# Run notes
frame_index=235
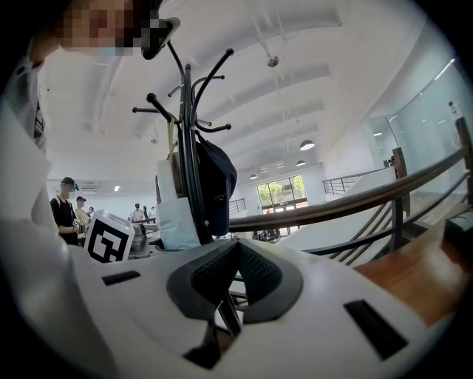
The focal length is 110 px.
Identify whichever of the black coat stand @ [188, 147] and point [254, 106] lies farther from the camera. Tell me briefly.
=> The farther one is point [254, 106].
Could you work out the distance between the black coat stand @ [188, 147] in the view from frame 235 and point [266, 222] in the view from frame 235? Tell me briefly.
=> Approximately 494 mm.
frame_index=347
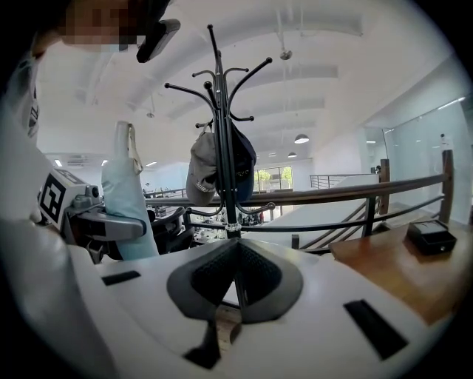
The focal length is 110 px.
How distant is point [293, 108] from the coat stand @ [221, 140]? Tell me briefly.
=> ~4131 mm
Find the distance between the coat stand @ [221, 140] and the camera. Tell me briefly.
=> Its depth is about 348 mm.
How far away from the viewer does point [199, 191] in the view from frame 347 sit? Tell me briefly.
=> Depth: 409 mm.
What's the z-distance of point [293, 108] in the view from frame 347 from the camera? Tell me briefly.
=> 3045 mm from the camera.
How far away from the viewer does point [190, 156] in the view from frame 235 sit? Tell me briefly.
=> 274 mm.
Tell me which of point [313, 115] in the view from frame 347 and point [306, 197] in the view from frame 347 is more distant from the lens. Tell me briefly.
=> Point [313, 115] in the view from frame 347 is deeper.
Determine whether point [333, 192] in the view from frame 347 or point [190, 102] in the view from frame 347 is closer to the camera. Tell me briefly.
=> Going with point [333, 192] in the view from frame 347.
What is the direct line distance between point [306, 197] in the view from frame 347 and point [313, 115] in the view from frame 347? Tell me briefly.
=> Roughly 4339 mm.
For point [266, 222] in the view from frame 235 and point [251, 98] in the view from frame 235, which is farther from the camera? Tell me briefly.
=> Point [251, 98] in the view from frame 235.
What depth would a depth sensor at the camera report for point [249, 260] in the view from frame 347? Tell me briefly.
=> 90 mm from the camera.
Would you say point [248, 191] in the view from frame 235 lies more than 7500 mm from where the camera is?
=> no
